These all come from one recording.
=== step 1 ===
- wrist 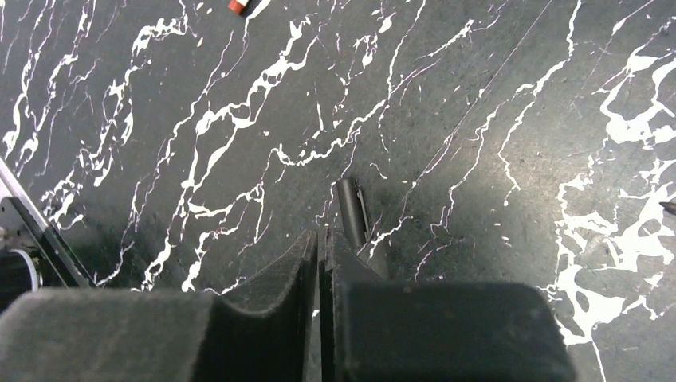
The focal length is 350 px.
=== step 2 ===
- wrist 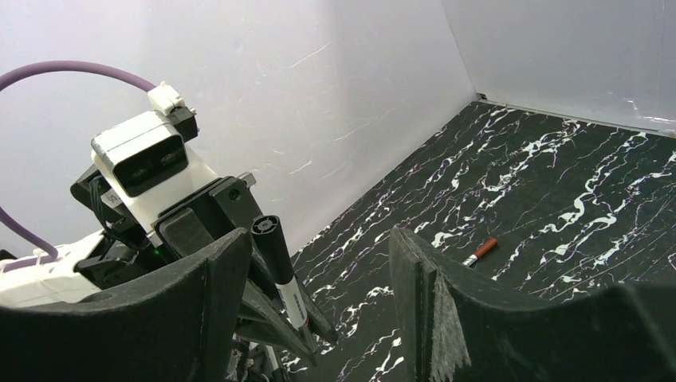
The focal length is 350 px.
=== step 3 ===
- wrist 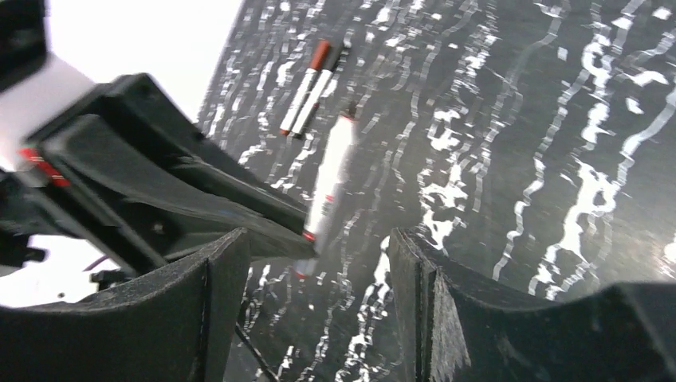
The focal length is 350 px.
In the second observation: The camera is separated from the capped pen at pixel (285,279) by 16.2 cm.
